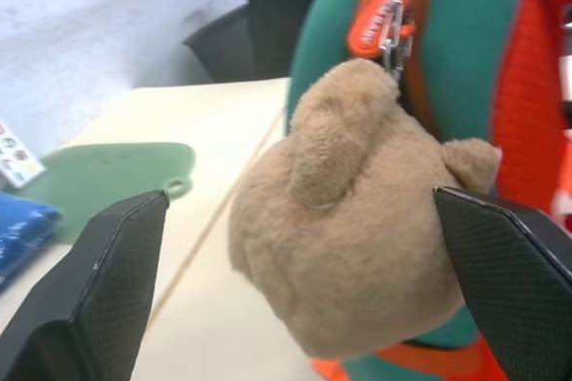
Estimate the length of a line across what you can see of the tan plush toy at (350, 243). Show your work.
Actual size ≈ 6.4 cm
Edge pixels: (288, 331), (428, 135)
Size in the image = √((428 − 288)² + (331 − 135)²) = 241 px
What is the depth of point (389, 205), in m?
0.093
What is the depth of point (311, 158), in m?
0.091
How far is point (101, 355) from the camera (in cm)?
6.3
